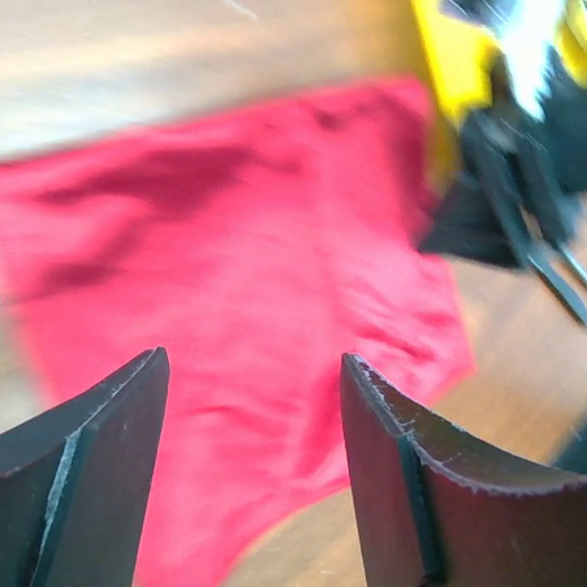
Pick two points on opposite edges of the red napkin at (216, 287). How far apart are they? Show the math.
Real span ≈ 24.2 cm
Edge pixels: (182, 123), (268, 527)
Span in the image = √((268 − 182)² + (527 − 123)²) = 413 px
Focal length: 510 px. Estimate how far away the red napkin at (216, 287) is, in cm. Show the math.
Distance from the camera = focal length × real span / span in the image = 510 × 24.2 / 413 = 29.9 cm
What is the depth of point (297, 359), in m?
0.318
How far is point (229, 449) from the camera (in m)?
0.292
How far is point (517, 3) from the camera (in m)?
0.203
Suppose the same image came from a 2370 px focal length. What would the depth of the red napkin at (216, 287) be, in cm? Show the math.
Distance from the camera = focal length × real span / span in the image = 2370 × 24.2 / 413 = 138.9 cm
